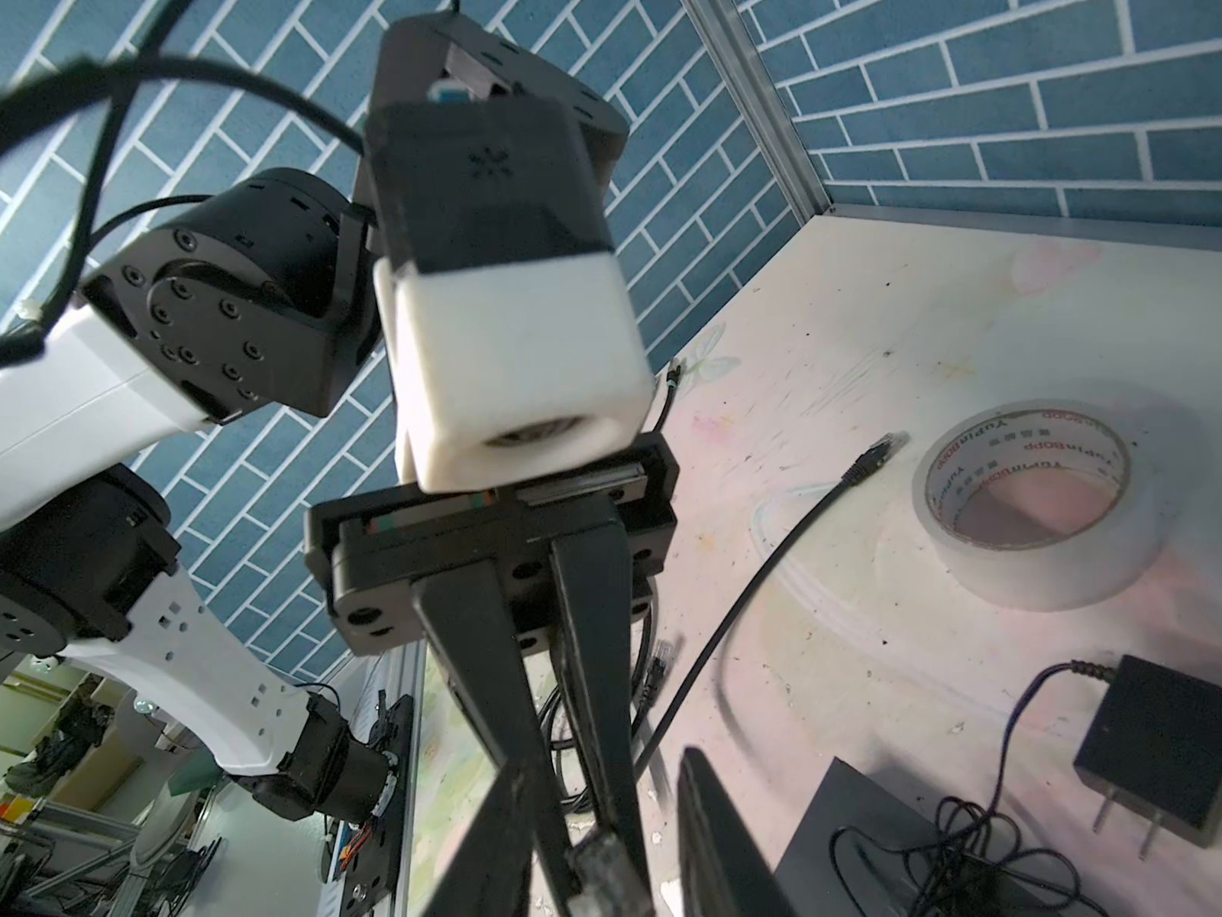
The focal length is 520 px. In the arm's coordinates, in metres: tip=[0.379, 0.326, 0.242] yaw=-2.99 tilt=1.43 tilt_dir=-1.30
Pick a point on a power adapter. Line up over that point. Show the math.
Power adapter: at (1166, 740)
Where the gripper would land: (634, 802)
Offset right in the picture ≈ 0.110 m
Offset up in the picture ≈ 0.050 m
Picture right, in the arm's axes = (cos(yaw), sin(yaw)) = (cos(-2.99), sin(-2.99)) = (-0.989, -0.151)
Picture up, in the arm's axes = (-sin(yaw), cos(yaw)) = (0.151, -0.989)
Move = offset right × picture right + offset up × picture up = 0.110 × (-0.989, -0.151) + 0.050 × (0.151, -0.989) = (-0.101, -0.066) m
Goal = tip + move = (0.379, 0.326) + (-0.101, -0.066) = (0.278, 0.260) m
Length of the move = √((-0.101)² + (-0.066)²) = 0.121 m
Lined up already (within 0.02 m)? 0.121 ≥ 0.02, so no
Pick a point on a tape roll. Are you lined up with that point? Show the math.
Tape roll: at (1054, 555)
Where the gripper would land: (634, 802)
Offset right in the picture ≈ 0.119 m
Offset up in the picture ≈ 0.118 m
Picture right, in the arm's axes = (cos(yaw), sin(yaw)) = (cos(-2.99), sin(-2.99)) = (-0.989, -0.151)
Picture up, in the arm's axes = (-sin(yaw), cos(yaw)) = (0.151, -0.989)
Move = offset right × picture right + offset up × picture up = 0.119 × (-0.989, -0.151) + 0.118 × (0.151, -0.989) = (-0.100, -0.135) m
Goal = tip + move = (0.379, 0.326) + (-0.100, -0.135) = (0.279, 0.191) m
Length of the move = √((-0.100)² + (-0.135)²) = 0.168 m
Lined up (within 0.02 m)? 0.168 ≥ 0.02, so no
